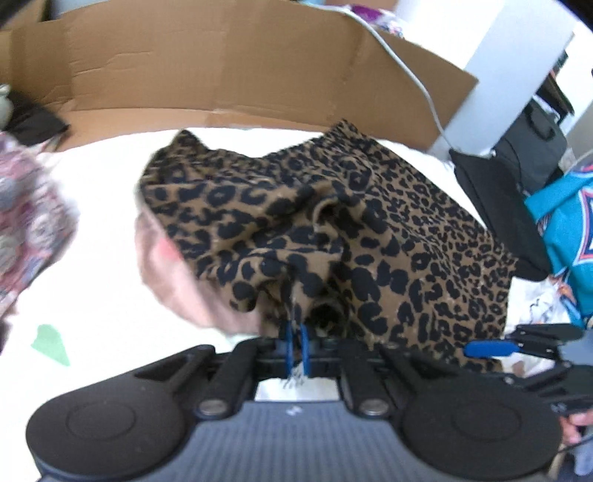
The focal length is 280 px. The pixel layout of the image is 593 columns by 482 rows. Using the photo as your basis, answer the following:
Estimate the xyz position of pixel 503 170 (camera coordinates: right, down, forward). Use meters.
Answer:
(0.497, -0.216, 0.486)

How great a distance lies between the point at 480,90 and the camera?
0.368 m

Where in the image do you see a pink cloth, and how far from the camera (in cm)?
(178, 285), 23.2 cm

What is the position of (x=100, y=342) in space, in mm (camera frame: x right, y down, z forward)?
(-170, 71, 188)

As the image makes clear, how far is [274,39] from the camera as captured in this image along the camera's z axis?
329 millimetres

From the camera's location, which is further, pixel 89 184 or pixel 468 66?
pixel 468 66

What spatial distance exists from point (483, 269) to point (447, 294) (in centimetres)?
12.4

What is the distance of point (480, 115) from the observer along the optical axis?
0.423 m

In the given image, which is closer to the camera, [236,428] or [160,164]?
[236,428]

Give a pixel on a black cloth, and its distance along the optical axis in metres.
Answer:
(497, 207), 0.407 metres

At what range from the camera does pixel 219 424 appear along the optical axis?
0.054m

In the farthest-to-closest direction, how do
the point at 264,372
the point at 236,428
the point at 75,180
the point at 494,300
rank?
the point at 494,300 > the point at 75,180 > the point at 264,372 > the point at 236,428

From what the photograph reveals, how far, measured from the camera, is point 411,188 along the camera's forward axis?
1.275 ft

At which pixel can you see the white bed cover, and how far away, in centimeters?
[93, 281], 20.9 centimeters

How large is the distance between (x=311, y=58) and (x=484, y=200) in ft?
1.309

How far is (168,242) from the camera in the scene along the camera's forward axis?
247 mm

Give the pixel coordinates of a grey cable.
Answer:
[415,78]

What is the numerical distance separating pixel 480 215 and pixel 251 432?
50.8cm

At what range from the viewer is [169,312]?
0.721 ft

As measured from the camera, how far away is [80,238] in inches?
8.77

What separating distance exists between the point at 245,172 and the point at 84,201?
19.6 cm
